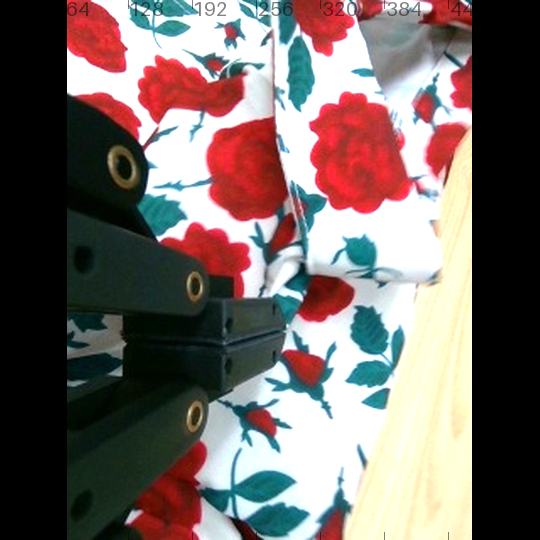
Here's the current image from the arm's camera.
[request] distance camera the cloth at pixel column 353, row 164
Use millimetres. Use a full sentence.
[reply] From the lens, the cloth at pixel column 353, row 164 is about 114 millimetres away.
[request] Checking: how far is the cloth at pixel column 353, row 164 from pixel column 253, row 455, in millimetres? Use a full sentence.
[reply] Measured in 3D, the distance from the cloth at pixel column 353, row 164 to pixel column 253, row 455 is 90 millimetres.
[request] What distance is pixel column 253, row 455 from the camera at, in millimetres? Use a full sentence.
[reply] The camera depth at pixel column 253, row 455 is 99 millimetres.
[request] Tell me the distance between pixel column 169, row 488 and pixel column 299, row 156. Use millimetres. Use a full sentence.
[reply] Measured point to point, pixel column 169, row 488 and pixel column 299, row 156 are 100 millimetres apart.
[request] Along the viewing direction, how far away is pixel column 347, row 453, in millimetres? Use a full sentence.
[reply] The distance from the camera to pixel column 347, row 453 is 107 millimetres.
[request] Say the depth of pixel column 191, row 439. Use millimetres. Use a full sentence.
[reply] From where the picture was taken, pixel column 191, row 439 is about 68 millimetres away.
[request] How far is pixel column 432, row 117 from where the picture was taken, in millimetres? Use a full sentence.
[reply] From where the picture was taken, pixel column 432, row 117 is about 210 millimetres away.
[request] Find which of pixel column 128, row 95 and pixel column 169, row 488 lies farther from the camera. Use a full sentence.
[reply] Ranking pixel column 128, row 95 and pixel column 169, row 488 by depth, the farther comes out as pixel column 128, row 95.
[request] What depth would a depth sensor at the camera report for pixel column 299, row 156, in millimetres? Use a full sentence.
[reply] Judging by eye, pixel column 299, row 156 is 115 millimetres from the camera.
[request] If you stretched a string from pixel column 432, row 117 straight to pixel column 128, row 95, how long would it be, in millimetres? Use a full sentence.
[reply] Pixel column 128, row 95 lies at a distance from pixel column 432, row 117 of about 164 millimetres.
